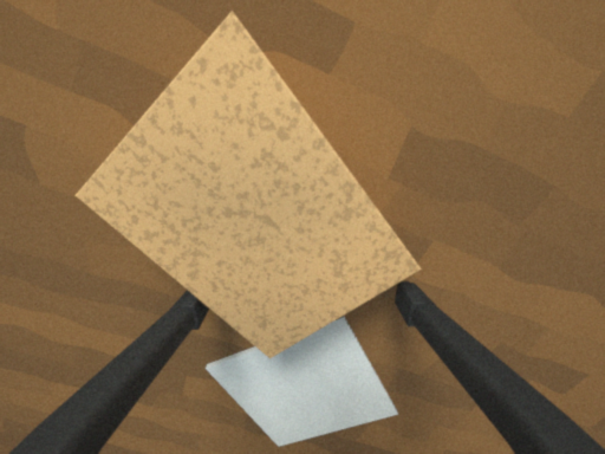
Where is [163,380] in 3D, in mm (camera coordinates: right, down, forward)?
(-101, 112, 169)

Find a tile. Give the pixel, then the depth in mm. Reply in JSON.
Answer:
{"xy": [306, 386], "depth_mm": 163}

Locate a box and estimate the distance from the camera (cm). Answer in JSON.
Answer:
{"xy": [247, 200], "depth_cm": 8.7}

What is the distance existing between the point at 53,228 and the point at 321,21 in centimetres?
16.7

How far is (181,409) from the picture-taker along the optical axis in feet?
0.596

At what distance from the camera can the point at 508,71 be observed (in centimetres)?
9.4

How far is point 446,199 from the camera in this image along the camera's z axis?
11.4 centimetres

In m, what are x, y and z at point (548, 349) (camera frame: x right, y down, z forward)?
(0.159, 0.079, 0.149)

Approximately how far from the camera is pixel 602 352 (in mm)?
149

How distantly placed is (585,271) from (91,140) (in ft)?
0.862

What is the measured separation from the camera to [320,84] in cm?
9.7

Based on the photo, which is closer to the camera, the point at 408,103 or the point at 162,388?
the point at 408,103

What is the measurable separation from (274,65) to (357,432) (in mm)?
256

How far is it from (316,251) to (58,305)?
17.1 cm

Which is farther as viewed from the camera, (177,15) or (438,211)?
(438,211)

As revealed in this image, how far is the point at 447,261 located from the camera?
127 millimetres

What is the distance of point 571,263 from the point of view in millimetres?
126

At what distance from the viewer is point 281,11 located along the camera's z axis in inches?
3.47
